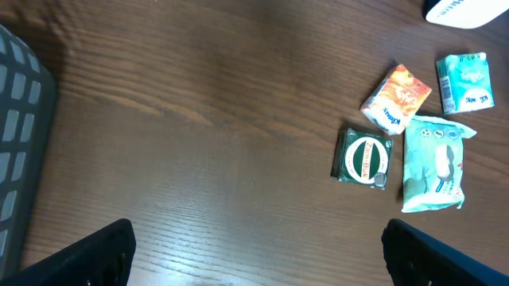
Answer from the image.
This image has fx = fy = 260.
For alignment with the snack bag at 433,134, is a left correction of the hand required?
[A] Yes [B] No
[B] No

In the wrist cam view, is the small teal packet at 464,68 up or down from where the gripper points, and by how much (inches)?
Up: 0.5in

How much farther forward along the approach axis is the snack bag at 433,134 than the fingertips?
[A] 8.6in [B] 1.8in [C] 3.0in [D] 5.1in
[A] 8.6in

How far off is the small teal packet at 464,68 from whoever took this picture?
[A] 27.4in [B] 6.1in [C] 57.8in [D] 12.9in
[D] 12.9in

Is the gripper currently to the right of the small teal packet at 464,68, so that it must move left?
[A] Yes [B] No
[B] No

